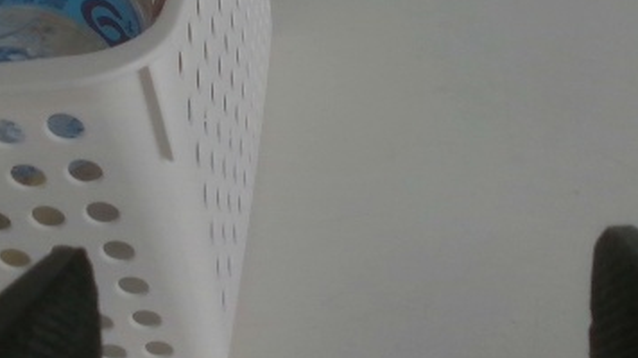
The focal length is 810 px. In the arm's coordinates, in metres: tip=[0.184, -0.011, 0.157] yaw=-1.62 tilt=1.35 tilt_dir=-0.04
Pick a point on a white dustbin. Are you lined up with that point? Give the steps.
White dustbin: pixel (192, 124)
Spot straight below the gripper: below the picture
Offset right in the picture ≈ -0.044 m
Offset up in the picture ≈ 0.106 m
Picture right, in the arm's axes = (cos(yaw), sin(yaw)) = (cos(-1.62), sin(-1.62)) = (-0.049, -0.999)
Picture up, in the arm's axes = (-sin(yaw), cos(yaw)) = (0.999, -0.049)
Move = offset right · picture right + offset up · picture up = -0.044 · (-0.049, -0.999) + 0.106 · (0.999, -0.049) = (0.108, 0.039) m
Target = tip + move = (0.184, -0.011) + (0.108, 0.039) = (0.292, 0.028) m
Distance to move = √(0.108² + 0.039²) = 0.115 m
Lined up (within 0.02 m)? 0.115 ≥ 0.02, so no
